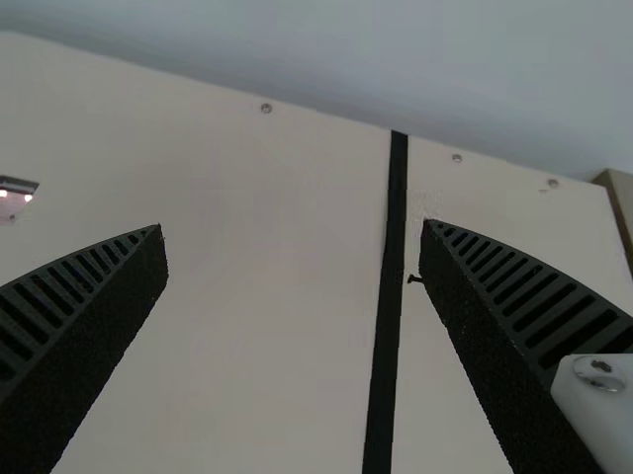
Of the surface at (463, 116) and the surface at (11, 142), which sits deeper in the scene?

the surface at (463, 116)

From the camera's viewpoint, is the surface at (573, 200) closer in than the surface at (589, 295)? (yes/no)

no

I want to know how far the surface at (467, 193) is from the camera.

50.1 cm

